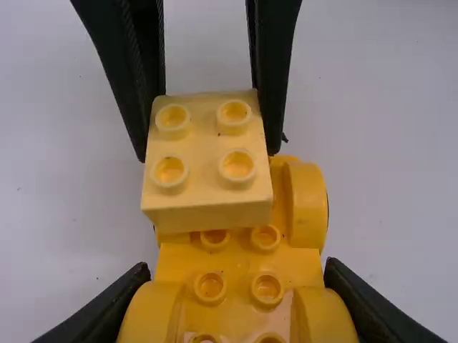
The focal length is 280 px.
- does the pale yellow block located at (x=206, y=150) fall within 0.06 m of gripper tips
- yes
